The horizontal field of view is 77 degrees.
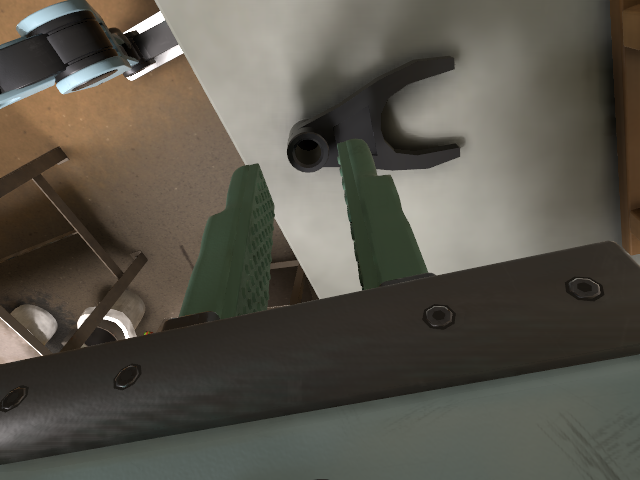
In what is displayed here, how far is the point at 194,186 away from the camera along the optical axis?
113.2cm

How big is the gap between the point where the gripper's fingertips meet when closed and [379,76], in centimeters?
4.9

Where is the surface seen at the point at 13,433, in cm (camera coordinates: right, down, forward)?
(-4.7, 3.0, 6.2)

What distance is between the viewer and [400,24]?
0.485 ft

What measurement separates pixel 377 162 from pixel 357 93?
0.095 feet

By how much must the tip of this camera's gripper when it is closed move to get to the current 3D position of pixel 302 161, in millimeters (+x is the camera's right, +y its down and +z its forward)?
(-1, -8, 12)

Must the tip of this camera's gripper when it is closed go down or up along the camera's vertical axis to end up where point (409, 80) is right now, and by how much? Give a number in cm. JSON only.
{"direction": "up", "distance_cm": 3.6}

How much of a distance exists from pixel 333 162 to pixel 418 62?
0.049 meters

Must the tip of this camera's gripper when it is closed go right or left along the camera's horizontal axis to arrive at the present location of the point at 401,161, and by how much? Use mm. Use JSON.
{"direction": "right", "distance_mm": 40}

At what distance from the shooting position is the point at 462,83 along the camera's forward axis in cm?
15.7

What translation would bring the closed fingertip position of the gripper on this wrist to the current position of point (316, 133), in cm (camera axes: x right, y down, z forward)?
(0.5, -1.7, 0.4)

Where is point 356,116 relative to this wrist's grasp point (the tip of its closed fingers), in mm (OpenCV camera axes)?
(20, -25, 8)

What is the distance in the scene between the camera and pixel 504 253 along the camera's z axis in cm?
19.7

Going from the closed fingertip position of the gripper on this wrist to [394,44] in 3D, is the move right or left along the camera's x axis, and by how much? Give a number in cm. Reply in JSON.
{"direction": "right", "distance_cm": 3.4}

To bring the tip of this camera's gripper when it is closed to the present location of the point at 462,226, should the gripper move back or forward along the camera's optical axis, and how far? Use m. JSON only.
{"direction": "forward", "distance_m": 0.041}

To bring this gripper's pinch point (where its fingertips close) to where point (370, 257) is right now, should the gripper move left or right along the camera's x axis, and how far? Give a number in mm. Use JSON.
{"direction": "right", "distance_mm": 18}

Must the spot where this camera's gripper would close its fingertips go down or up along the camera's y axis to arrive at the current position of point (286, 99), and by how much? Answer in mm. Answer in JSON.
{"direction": "up", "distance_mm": 34}

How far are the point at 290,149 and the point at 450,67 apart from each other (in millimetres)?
67

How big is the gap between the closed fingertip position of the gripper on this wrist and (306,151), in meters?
0.028

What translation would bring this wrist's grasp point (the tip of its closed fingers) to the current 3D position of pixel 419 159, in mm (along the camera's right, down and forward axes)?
(48, -10, 17)
